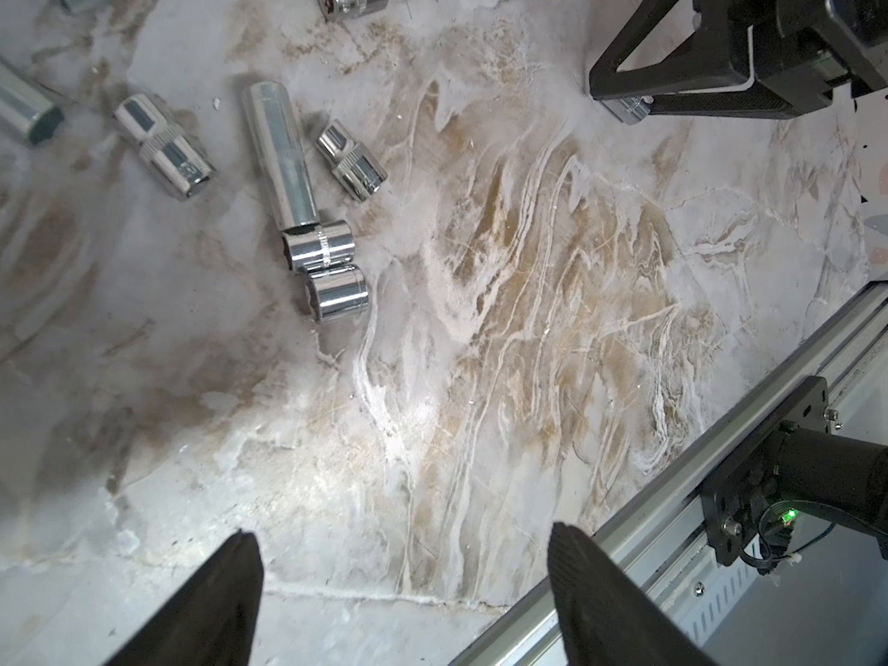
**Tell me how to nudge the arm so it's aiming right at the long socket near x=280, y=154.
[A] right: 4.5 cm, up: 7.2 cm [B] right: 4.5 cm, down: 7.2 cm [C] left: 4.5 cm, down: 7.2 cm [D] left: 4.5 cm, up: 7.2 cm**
[D] left: 4.5 cm, up: 7.2 cm

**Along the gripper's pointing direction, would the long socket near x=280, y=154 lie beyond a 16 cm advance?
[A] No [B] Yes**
[A] No

